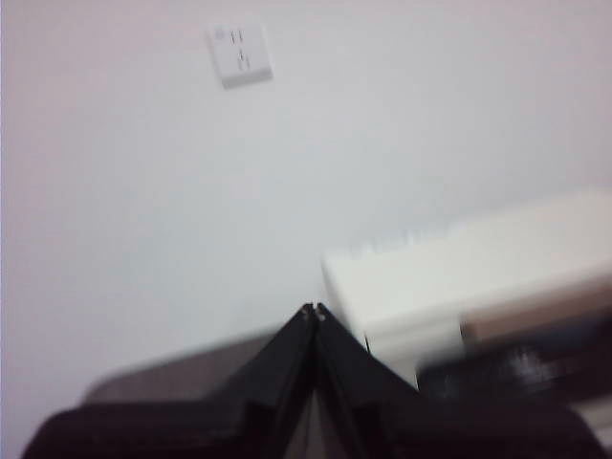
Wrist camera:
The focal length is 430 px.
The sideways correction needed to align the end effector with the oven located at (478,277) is 0.142 meters right.
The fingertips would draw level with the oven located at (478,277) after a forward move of 0.234 meters.
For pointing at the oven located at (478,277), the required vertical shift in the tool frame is down.
